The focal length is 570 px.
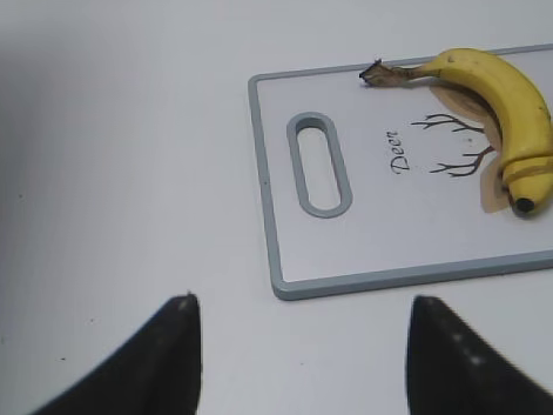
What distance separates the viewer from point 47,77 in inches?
20.84

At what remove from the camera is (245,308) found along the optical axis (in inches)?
14.93

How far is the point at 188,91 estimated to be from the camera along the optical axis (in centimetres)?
51.3

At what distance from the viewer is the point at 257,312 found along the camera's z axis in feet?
1.240

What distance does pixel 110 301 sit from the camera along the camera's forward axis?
386 millimetres

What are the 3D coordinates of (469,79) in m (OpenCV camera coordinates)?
(0.159, -0.106, 0.469)

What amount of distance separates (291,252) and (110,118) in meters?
0.207

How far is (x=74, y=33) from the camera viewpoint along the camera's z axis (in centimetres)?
56.9

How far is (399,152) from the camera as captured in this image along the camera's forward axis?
17.88 inches

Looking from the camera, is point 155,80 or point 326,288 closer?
point 326,288

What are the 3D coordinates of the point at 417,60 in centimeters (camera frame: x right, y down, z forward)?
(13.1, -13.6, 52.7)

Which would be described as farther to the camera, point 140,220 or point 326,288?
point 140,220

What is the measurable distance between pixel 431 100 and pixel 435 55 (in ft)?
0.226

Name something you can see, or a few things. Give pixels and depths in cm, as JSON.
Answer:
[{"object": "board", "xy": [302, 262], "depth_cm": 39.6}]

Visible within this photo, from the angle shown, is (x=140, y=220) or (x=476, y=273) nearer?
(x=476, y=273)

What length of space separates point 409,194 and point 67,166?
26.7 centimetres

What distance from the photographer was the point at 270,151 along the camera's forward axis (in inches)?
18.12

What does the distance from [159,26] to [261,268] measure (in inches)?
11.87
